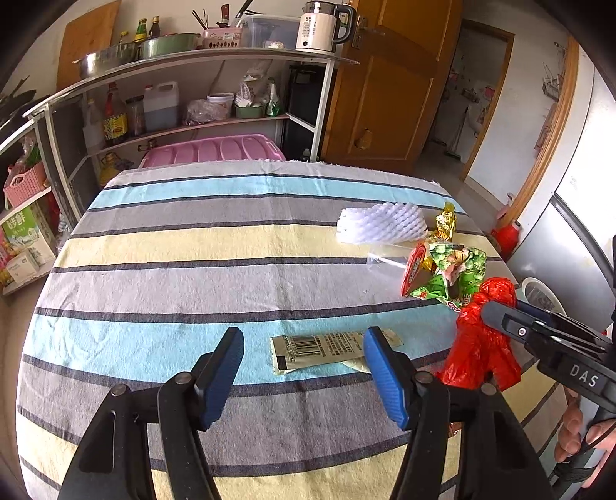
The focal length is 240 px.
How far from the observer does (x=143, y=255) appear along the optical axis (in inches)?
6.99

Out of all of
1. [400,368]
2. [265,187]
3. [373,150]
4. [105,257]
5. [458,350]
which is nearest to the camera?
[400,368]

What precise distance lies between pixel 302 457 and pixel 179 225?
0.725 ft

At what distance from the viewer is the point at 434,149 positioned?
2457 mm

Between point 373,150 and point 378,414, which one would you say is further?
point 373,150

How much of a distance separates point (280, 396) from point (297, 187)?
235 millimetres

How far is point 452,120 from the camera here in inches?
93.28

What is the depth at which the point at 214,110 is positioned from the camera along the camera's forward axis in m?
0.782

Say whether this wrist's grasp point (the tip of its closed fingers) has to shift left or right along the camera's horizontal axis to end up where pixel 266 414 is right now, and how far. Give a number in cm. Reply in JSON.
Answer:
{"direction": "left", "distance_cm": 2.2}

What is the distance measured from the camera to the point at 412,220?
226 millimetres

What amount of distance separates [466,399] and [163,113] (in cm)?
113.0

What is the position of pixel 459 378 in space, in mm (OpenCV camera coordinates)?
(90, 64, 106)

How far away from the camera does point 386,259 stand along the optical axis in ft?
0.718

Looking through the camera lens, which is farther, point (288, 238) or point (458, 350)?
point (288, 238)

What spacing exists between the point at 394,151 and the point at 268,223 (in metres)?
1.331

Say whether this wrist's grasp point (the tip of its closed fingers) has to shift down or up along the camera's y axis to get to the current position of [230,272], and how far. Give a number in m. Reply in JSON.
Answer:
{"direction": "up", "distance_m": 0.032}

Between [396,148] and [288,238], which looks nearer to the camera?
[288,238]

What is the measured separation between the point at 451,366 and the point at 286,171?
11.57 inches

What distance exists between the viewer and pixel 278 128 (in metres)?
1.099

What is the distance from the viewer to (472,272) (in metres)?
0.161

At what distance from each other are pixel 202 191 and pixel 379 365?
260 mm

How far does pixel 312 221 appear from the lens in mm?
239

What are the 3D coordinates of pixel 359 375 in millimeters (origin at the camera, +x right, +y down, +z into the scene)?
(35, 70, 142)

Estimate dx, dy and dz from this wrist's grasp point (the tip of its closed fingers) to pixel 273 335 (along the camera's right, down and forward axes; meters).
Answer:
(-0.021, 0.010, 0.022)

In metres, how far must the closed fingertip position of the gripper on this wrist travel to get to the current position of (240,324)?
0.050

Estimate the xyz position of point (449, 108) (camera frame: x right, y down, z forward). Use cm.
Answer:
(193.3, -216.9, 219.1)

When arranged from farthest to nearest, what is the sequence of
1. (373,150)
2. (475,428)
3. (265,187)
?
(373,150)
(265,187)
(475,428)
